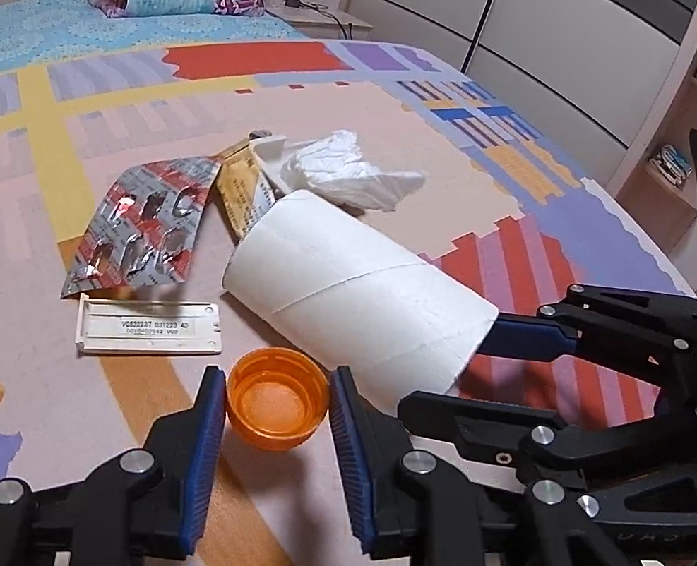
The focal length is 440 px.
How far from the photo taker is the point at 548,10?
139.1 cm

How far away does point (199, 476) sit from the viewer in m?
0.076

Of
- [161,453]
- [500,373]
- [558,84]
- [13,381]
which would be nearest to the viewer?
[161,453]

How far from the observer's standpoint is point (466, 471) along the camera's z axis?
162 millimetres

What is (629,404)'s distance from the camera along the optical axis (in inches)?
8.83

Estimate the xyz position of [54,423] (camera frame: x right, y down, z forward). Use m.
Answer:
(-0.100, 0.051, 0.120)

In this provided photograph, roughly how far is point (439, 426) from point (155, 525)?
0.313 ft

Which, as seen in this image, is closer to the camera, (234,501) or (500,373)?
(234,501)

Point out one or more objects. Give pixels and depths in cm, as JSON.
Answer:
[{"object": "orange bottle cap", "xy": [277, 407], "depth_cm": 12.0}, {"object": "white plastic strip", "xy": [152, 333], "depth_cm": 15.6}, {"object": "white paper roll", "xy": [364, 305], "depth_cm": 15.5}, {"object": "yellow sachet", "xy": [243, 196], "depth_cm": 20.1}, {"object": "silver blister pack", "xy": [141, 235], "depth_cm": 16.9}, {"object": "crumpled tissue", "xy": [346, 168], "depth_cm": 20.8}]

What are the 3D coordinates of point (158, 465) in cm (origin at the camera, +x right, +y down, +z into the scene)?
(-3.5, 3.6, 7.2)

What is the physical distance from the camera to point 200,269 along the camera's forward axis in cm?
18.6

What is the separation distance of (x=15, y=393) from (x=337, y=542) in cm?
12.8

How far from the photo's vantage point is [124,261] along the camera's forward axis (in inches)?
6.39

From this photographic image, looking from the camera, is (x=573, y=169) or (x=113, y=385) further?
(x=573, y=169)

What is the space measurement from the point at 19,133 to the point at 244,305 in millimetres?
191

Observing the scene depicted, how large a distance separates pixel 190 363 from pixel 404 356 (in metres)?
0.080

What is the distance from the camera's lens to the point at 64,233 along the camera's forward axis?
170 mm

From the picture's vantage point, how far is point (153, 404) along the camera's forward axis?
0.140 metres
